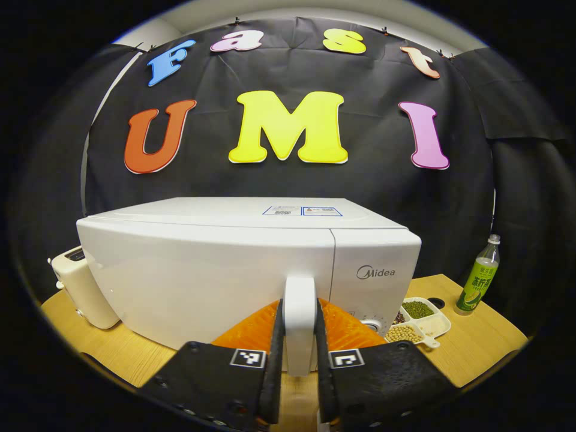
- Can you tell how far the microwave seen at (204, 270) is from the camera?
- 12.8 centimetres
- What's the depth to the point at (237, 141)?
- 50.9 centimetres
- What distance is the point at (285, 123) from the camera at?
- 50.5 centimetres
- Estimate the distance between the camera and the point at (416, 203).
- 49.5 centimetres
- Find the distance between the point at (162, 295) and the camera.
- 13.7 centimetres
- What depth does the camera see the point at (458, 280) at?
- 51.1 centimetres
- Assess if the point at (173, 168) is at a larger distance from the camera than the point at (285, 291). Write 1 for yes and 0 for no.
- 1
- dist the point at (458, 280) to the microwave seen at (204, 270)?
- 88.7 centimetres
